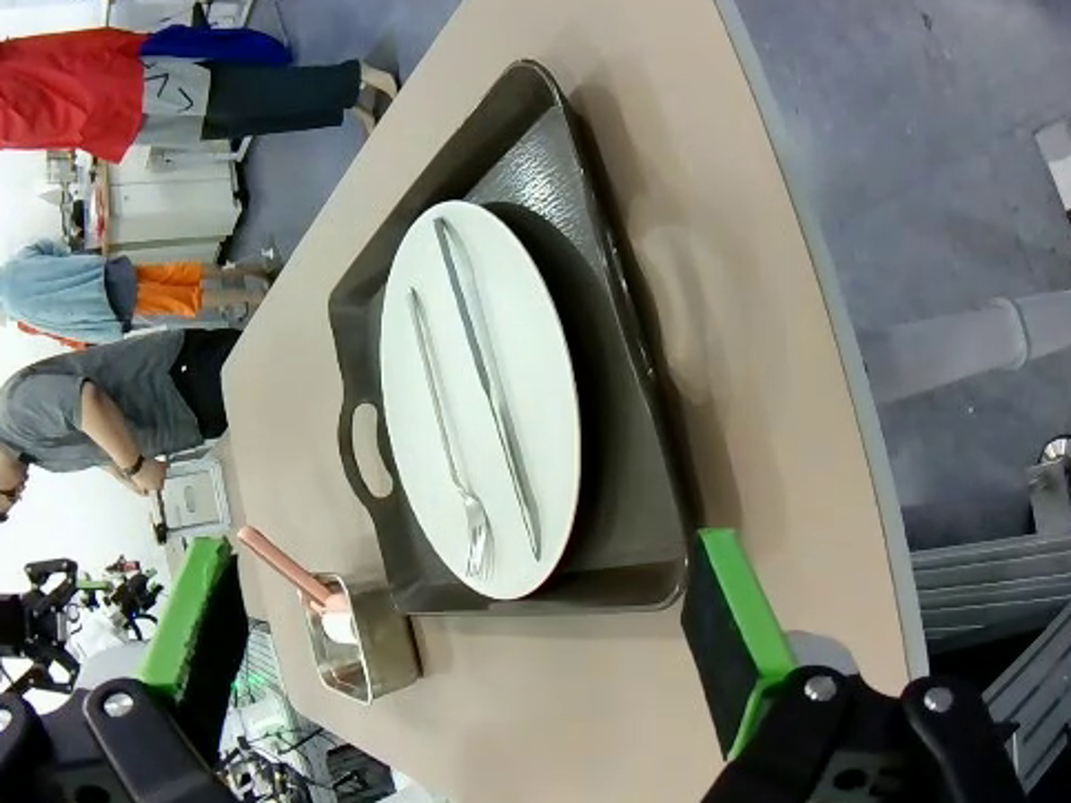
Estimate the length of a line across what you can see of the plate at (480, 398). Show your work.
Physical span ≈ 25.4 cm
Opposite edges: (448, 203), (514, 597)
Apparent span = sqrt((514 - 448)^2 + (597 - 203)^2) = 399 px
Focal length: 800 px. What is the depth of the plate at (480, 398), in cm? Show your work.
Depth = focal length * physical span / apparent span = 800 * 25.4 / 399 = 50.9 cm
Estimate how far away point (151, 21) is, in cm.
365.4
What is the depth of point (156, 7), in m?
3.643
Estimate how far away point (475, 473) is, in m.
0.535
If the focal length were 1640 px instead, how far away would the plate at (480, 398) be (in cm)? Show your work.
Depth = focal length * physical span / apparent span = 1640 * 25.4 / 399 = 104.4 cm
